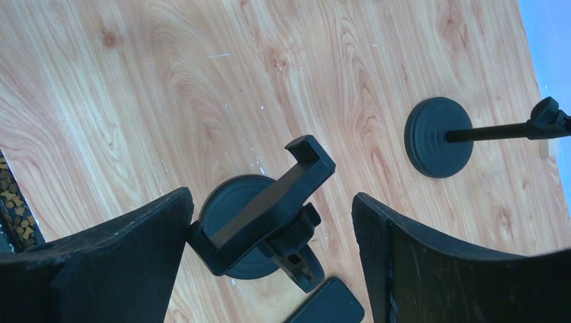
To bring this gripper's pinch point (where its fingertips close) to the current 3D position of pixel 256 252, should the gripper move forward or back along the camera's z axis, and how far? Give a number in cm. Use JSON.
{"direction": "forward", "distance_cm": 16.2}

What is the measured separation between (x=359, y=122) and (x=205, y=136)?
0.191 meters

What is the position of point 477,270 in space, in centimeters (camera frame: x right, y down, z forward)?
(3.5, 2.0, 5.2)

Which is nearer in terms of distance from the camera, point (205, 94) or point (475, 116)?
point (205, 94)

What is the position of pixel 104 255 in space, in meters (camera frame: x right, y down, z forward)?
(-0.048, 0.025, 0.076)

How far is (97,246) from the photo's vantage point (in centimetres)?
7.5

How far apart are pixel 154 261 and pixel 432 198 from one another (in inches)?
15.61

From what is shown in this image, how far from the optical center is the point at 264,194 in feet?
0.478

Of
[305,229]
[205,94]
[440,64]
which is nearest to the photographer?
[305,229]

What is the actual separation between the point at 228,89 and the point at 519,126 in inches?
12.16

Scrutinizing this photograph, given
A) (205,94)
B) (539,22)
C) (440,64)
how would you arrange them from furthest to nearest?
1. (539,22)
2. (440,64)
3. (205,94)

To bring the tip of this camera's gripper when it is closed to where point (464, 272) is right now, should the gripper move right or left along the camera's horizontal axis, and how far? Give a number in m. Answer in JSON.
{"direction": "right", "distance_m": 0.041}

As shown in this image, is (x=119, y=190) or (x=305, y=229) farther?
(x=119, y=190)

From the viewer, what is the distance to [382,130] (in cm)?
37.7

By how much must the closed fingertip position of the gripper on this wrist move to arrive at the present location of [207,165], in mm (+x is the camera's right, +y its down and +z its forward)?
(-74, -12, 156)

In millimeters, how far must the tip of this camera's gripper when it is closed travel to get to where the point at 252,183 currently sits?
164

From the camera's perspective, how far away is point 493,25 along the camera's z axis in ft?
1.455

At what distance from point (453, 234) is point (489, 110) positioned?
200mm

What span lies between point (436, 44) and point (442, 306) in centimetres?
43.5

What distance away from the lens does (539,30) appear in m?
0.462

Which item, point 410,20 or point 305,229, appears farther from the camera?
point 410,20

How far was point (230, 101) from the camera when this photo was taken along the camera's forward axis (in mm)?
313

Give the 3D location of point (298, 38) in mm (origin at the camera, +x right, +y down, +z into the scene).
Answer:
(19, -143, 339)

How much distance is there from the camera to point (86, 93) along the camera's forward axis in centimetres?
26.9

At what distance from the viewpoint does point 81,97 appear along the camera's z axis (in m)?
0.268

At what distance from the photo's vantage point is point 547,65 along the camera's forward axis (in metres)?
0.468

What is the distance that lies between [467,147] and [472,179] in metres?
0.061
